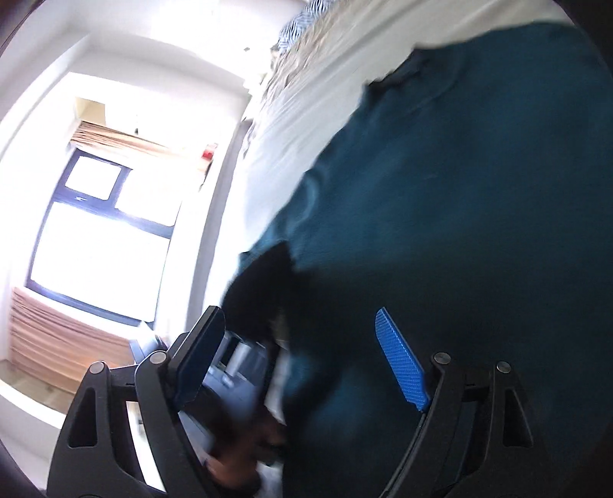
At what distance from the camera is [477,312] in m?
0.112

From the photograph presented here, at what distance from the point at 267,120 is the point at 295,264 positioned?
561mm

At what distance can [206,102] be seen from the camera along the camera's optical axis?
1.677 meters

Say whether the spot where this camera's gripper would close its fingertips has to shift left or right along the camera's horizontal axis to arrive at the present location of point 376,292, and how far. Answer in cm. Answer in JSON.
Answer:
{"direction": "right", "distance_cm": 5.9}

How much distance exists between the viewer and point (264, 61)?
164.4 cm

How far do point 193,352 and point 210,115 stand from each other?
2.224 m

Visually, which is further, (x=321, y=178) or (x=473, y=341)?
(x=321, y=178)

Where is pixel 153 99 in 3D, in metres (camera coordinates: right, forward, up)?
(-1.315, 1.498, 1.308)

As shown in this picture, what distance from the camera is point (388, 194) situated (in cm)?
19.6

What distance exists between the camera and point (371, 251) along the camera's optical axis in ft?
0.650

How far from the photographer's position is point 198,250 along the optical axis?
131.7cm

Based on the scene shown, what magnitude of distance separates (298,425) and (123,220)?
2570mm

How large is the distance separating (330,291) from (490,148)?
0.190 metres

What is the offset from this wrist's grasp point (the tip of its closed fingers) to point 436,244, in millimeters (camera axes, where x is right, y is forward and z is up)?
(95, 19, 38)

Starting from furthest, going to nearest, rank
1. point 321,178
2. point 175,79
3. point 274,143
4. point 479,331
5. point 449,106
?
point 175,79 → point 274,143 → point 321,178 → point 449,106 → point 479,331

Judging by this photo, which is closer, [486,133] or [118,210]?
[486,133]

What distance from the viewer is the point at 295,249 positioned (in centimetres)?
29.9

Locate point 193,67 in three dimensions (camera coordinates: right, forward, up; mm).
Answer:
(-1025, 1600, 1706)

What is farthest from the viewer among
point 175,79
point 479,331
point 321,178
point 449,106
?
point 175,79

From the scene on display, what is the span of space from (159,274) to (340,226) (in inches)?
96.43

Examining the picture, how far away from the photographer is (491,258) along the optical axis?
0.368 ft

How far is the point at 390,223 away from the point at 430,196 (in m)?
0.042

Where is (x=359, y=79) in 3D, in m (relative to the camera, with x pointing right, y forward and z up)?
(0.085, 0.276, 0.245)

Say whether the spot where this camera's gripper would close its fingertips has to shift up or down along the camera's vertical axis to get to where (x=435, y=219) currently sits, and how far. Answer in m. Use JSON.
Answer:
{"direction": "up", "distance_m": 0.056}

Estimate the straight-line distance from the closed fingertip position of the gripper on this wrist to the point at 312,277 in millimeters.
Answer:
127

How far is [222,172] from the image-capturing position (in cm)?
144.9
